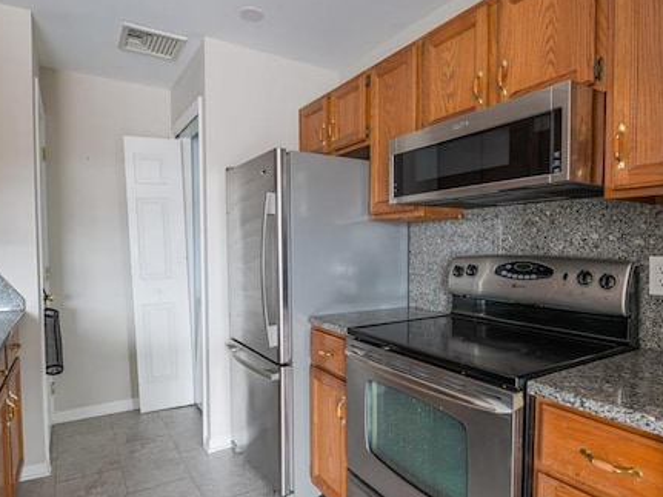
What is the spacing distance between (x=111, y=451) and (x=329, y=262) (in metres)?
1.88

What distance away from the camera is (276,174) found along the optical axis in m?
2.09

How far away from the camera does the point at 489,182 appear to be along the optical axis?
1.52 m

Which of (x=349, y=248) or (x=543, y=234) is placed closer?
(x=543, y=234)

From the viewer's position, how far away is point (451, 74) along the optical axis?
1.78 metres

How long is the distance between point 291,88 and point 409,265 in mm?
1488

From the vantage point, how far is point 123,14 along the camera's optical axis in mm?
2499

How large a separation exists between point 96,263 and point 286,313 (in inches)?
79.3

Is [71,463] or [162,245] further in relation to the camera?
[162,245]

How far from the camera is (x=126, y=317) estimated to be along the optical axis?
3.47 m

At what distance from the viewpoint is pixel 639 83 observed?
3.91 feet

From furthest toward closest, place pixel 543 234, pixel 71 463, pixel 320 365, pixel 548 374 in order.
pixel 71 463 → pixel 320 365 → pixel 543 234 → pixel 548 374

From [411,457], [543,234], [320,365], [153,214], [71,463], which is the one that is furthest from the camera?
[153,214]

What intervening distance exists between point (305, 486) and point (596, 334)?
151 centimetres

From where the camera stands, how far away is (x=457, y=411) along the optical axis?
4.09 feet

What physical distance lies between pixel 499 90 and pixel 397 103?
579mm

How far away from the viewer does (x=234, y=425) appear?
264 centimetres

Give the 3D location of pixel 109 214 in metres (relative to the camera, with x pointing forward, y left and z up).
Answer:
(3.43, 1.66, 0.25)

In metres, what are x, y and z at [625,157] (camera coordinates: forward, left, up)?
(1.22, -0.82, 0.25)

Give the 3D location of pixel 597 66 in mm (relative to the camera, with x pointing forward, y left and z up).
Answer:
(1304, -782, 529)

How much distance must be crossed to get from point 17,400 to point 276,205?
154 centimetres

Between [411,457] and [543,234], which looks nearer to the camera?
[411,457]

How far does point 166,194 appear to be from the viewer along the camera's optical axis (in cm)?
344
